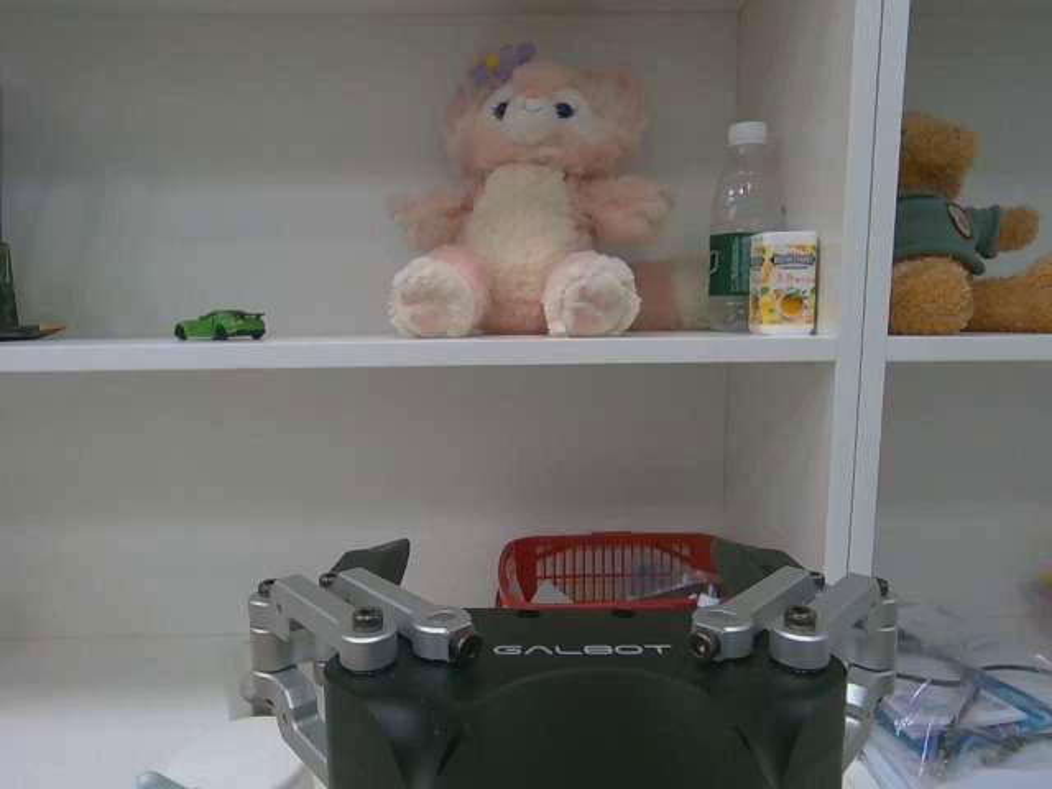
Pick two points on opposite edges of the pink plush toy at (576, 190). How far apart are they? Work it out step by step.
True size ~ 20.4 cm
Edge pixels: (434, 190), (663, 190)
Apparent size = 663 - 434 = 229 px
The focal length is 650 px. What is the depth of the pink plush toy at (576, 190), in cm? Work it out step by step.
Distance = focal length * true size / apparent size = 650 * 20.4 / 229 = 57.9 cm
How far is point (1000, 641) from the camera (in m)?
0.70
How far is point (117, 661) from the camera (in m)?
0.69
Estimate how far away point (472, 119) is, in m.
0.59
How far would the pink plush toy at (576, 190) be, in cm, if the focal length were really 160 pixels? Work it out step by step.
Distance = focal length * true size / apparent size = 160 * 20.4 / 229 = 14.3 cm
